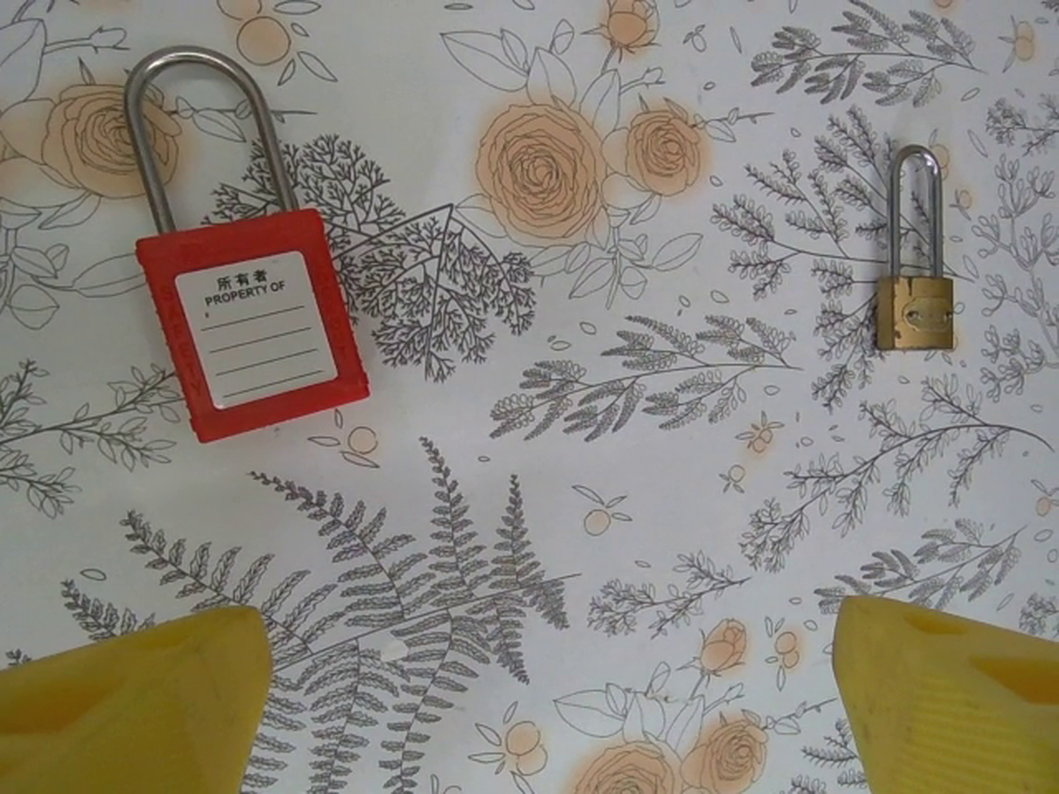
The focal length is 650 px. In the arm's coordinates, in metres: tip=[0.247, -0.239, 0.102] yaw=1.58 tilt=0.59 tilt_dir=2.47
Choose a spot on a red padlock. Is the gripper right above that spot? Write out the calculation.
Red padlock: pixel (249, 339)
Going straight down, the gripper lands at: (421, 524)
Offset right in the image ≈ -0.042 m
Offset up in the image ≈ 0.047 m
Image right, in the arm's axes = (cos(yaw), sin(yaw)) = (cos(1.58), sin(1.58)) = (-0.009, 1.000)
Image up, in the arm's axes = (-sin(yaw), cos(yaw)) = (-1.000, -0.009)
Move = offset right × image right + offset up × image up = -0.042 × (-0.009, 1.000) + 0.047 × (-1.000, -0.009) = (-0.047, -0.042) m
New position = tip + move = (0.247, -0.239) + (-0.047, -0.042) = (0.200, -0.281) m
Distance to move = √((-0.047)² + (-0.042)²) = 0.063 m
Lined up (within 0.02 m)? 0.063 ≥ 0.02, so no
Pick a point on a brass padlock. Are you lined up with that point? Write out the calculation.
Brass padlock: pixel (914, 311)
Going straight down, the gripper lands at: (421, 524)
Offset right in the image ≈ 0.170 m
Offset up in the image ≈ 0.060 m
Image right, in the arm's axes = (cos(yaw), sin(yaw)) = (cos(1.58), sin(1.58)) = (-0.009, 1.000)
Image up, in the arm's axes = (-sin(yaw), cos(yaw)) = (-1.000, -0.009)
Move = offset right × image right + offset up × image up = 0.170 × (-0.009, 1.000) + 0.060 × (-1.000, -0.009) = (-0.062, 0.169) m
New position = tip + move = (0.247, -0.239) + (-0.062, 0.169) = (0.185, -0.070) m
Distance to move = √((-0.062)² + 0.169²) = 0.180 m
Lined up (within 0.02 m)? 0.180 ≥ 0.02, so no
